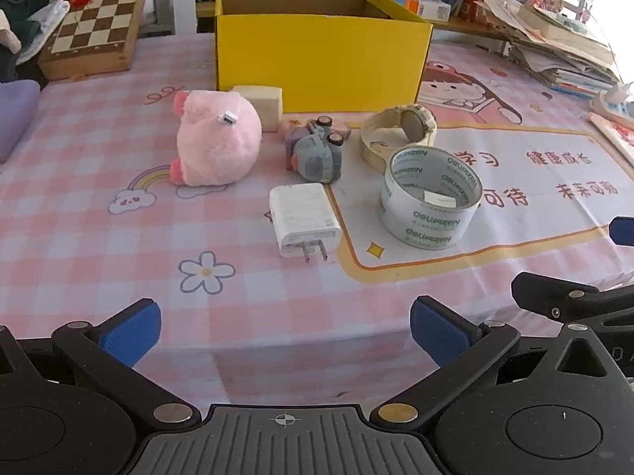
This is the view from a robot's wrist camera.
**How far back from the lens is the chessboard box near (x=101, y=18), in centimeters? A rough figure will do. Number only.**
49

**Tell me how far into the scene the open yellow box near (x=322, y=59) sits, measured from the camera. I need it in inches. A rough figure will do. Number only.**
15

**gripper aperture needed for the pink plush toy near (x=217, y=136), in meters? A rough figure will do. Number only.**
0.07

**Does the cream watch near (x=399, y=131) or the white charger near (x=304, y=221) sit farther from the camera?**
cream watch

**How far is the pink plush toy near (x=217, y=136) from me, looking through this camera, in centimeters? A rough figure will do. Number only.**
28

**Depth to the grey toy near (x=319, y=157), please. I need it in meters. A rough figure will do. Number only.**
0.31

